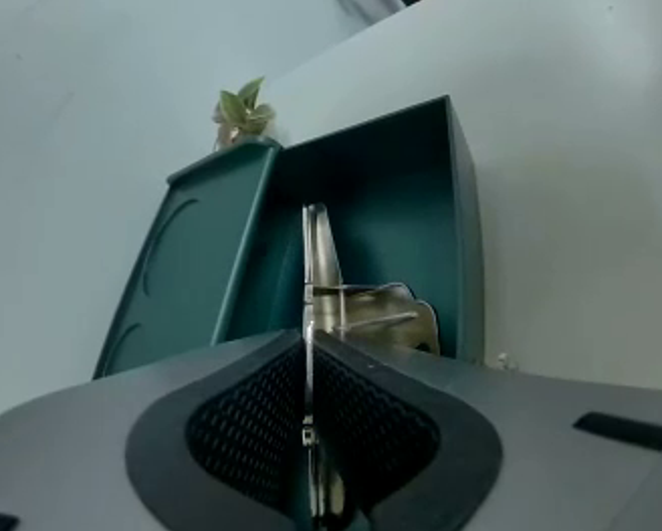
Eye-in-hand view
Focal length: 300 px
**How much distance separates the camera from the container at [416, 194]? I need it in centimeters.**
Its depth is about 17.7 cm.

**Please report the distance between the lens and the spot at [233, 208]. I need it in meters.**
I'd estimate 0.183 m.

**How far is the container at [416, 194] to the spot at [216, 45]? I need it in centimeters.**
Roughly 34.4 cm in a straight line.

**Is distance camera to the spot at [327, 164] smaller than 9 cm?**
no

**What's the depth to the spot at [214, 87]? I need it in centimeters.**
Close to 31.1 cm.

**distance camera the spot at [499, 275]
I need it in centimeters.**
Around 14.6 cm.

